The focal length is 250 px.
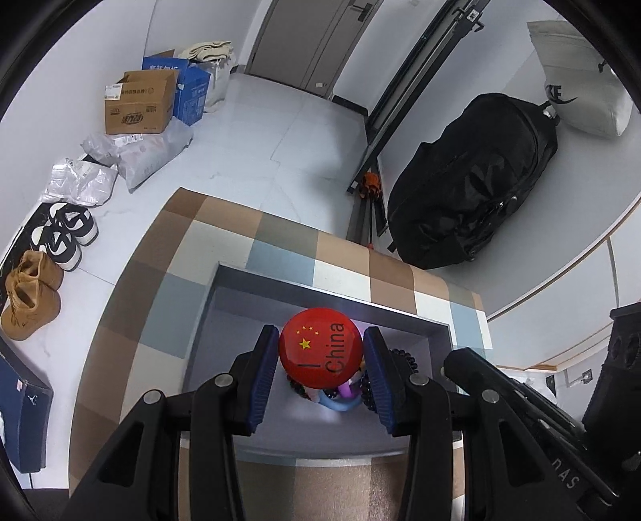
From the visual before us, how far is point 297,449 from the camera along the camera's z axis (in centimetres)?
13.9

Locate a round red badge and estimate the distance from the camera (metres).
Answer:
(321, 353), 0.111 metres

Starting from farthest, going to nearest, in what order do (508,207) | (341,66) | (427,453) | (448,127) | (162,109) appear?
1. (341,66)
2. (162,109)
3. (448,127)
4. (508,207)
5. (427,453)

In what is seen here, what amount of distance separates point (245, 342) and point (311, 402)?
2.57 inches

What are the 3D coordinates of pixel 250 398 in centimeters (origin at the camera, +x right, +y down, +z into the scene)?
(-2.2, 4.0, 7.0)

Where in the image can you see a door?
(305,40)

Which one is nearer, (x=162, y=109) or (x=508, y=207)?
(x=508, y=207)

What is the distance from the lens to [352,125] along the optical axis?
164.7cm

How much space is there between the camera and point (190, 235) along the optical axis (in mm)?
198

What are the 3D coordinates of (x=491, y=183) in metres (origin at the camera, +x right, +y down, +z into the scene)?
(0.290, -0.151, 0.322)

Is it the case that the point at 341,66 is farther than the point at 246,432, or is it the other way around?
the point at 341,66

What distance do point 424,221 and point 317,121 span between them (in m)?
1.36

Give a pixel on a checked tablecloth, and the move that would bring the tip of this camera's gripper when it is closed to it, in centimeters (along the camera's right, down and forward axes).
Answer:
[281,241], offset (-3.7, -6.6, 10.6)

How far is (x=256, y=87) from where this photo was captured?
147.2 cm

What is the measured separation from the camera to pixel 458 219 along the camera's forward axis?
1.319 ft

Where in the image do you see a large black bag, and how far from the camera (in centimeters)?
[473, 180], 34.4 centimeters

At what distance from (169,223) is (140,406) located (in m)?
0.18

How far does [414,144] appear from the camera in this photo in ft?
2.98

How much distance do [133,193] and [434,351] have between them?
921mm

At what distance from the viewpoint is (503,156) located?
0.29 metres

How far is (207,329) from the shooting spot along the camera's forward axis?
0.532 feet

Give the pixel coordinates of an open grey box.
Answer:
(314, 302)
